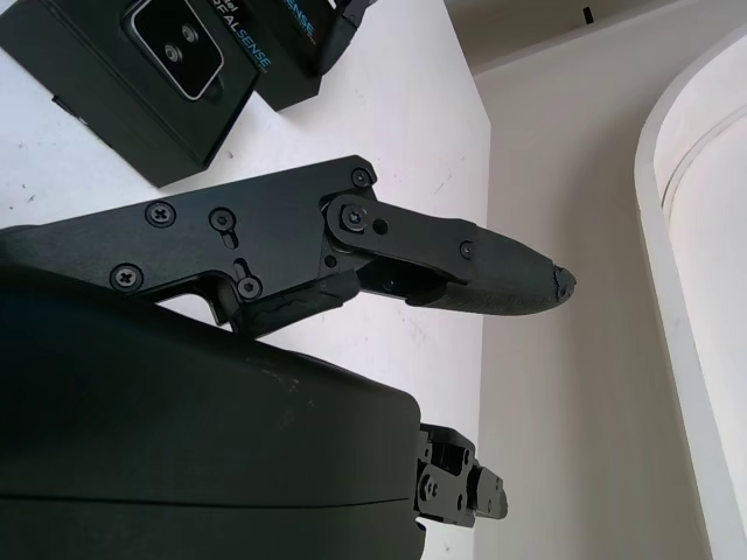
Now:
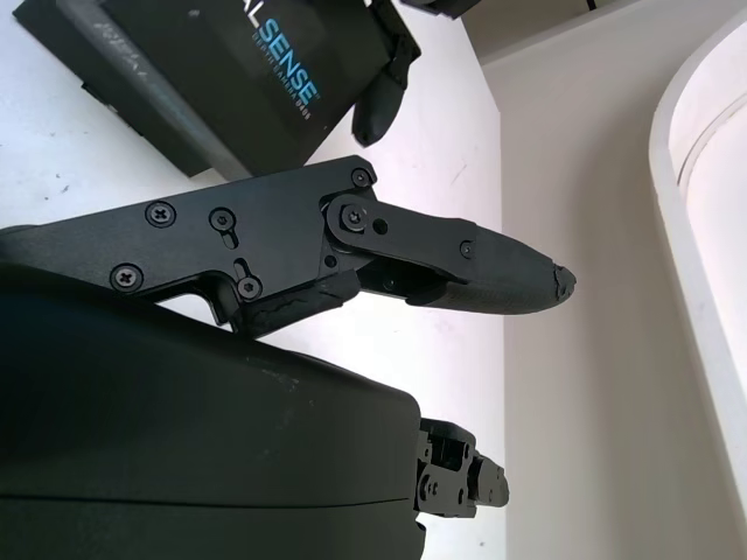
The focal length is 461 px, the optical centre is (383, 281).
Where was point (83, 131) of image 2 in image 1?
[52, 142]
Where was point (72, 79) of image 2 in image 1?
[43, 93]
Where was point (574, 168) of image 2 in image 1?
[562, 181]
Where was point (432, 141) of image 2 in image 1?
[417, 152]
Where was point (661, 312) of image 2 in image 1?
[638, 326]
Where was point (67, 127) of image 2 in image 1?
[35, 139]
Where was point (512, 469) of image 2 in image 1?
hidden
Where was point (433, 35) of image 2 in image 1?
[424, 46]
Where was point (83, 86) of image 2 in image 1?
[53, 100]
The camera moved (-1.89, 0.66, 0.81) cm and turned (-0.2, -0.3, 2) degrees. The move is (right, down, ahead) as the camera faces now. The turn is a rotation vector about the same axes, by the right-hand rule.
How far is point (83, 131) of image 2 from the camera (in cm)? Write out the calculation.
Same point in image 1: (52, 142)
Lens distortion: small
Without the rotation = (52, 142) rotated by (0.2, 0.3, -2) degrees = (51, 152)
Shift in x = 51 - 83 = -32 px
Pixels from centre = 51 - 383 = -332 px
Depth = (focal length · move right - pixels from centre · move ahead) / shift = (461 · (-1.89) - (-332) · 0.81) / (-32) = (-871.29 - (-268.92)) / (-32) = -602.37 / (-32) = 18.8 cm
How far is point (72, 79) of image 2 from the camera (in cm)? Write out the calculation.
Same point in image 1: (43, 93)
Lens distortion: small
Without the rotation = (43, 93) rotated by (0.2, 0.3, -2) degrees = (40, 104)
Shift in x = 40 - 72 = -32 px
Pixels from centre = 40 - 383 = -343 px
Depth = (focal length · move right - pixels from centre · move ahead) / shift = (461 · (-1.89) - (-343) · 0.81) / (-32) = (-871.29 - (-277.83)) / (-32) = -593.46 / (-32) = 18.5 cm
